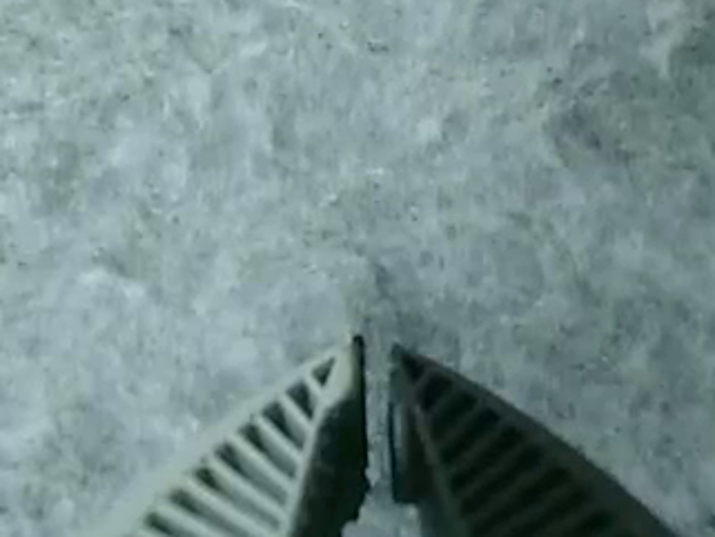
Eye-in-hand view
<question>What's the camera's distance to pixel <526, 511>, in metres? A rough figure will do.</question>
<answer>0.10</answer>
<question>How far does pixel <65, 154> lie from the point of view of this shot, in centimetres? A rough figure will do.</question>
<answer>19</answer>
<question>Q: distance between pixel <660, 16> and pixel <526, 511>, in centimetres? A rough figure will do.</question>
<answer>12</answer>
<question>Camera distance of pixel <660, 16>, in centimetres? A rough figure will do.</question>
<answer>19</answer>
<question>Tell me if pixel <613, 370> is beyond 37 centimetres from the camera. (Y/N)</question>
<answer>N.</answer>
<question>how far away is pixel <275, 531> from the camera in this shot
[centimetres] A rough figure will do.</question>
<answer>10</answer>
